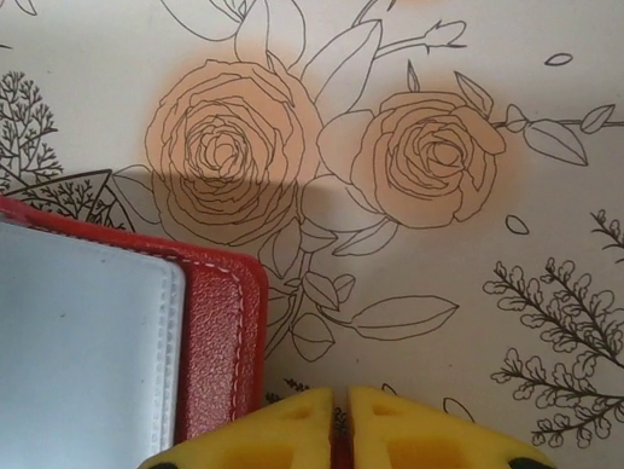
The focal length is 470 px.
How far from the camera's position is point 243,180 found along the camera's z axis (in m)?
0.099

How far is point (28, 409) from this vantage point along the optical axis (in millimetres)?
112

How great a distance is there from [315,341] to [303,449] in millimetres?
30

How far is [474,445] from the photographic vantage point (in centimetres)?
6.6

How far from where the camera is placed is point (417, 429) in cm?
7.2

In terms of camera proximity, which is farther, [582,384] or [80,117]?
[80,117]

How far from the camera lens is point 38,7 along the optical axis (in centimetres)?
11.2

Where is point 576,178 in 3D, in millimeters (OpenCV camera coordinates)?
(46, -10, 80)

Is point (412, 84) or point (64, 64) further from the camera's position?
point (64, 64)

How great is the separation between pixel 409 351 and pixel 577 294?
0.032m

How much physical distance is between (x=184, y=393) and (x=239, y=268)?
2.9 cm

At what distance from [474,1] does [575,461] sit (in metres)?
0.085

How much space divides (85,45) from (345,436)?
0.337ft

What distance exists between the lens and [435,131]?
0.087m

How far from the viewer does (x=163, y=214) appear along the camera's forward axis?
0.344ft

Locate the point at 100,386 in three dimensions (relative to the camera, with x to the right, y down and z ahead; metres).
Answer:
(-0.046, 0.033, 0.104)

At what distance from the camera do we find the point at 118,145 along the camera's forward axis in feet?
0.352

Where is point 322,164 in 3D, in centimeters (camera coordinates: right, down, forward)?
(0.2, -1.4, 9.4)

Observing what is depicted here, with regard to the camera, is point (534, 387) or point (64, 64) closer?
point (534, 387)

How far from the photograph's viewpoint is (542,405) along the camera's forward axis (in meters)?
0.084

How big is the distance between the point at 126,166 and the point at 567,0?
94mm
